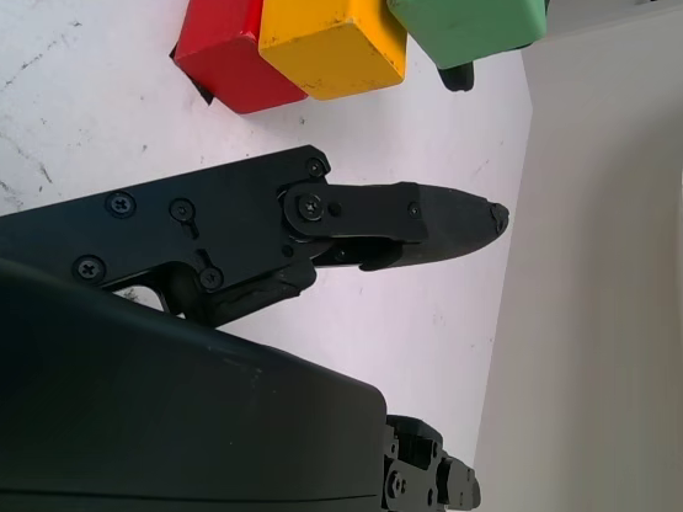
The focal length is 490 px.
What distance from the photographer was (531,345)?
1.024m

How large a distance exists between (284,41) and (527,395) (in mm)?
938

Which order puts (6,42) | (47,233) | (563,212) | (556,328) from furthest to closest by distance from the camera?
(563,212), (556,328), (6,42), (47,233)

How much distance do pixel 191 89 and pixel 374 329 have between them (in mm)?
238

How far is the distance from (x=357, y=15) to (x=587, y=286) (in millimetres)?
1047

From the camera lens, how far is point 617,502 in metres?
0.793

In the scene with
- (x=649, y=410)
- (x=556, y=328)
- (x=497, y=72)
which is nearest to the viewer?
(x=497, y=72)

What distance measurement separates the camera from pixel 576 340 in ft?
3.255

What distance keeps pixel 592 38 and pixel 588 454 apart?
145.7cm

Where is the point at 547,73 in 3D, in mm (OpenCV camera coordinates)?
(707, -628, 1657)

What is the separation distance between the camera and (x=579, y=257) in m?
1.119

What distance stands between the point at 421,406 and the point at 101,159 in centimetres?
39.8

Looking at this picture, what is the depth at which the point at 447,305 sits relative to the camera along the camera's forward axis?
0.555 meters

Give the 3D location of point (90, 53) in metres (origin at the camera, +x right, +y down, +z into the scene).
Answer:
(-0.099, -0.079, 0.192)

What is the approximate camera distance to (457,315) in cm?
58.8

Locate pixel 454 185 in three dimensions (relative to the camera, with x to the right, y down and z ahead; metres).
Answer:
(0.136, -0.085, 0.580)

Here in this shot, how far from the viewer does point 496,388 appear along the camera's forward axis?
0.993 metres

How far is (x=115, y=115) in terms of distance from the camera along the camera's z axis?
201mm

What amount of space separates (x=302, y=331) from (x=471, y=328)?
0.386 metres

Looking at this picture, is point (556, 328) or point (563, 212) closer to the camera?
point (556, 328)

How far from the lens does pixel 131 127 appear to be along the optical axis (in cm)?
20.7

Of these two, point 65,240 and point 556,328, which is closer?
point 65,240

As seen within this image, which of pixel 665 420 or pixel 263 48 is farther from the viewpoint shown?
pixel 665 420
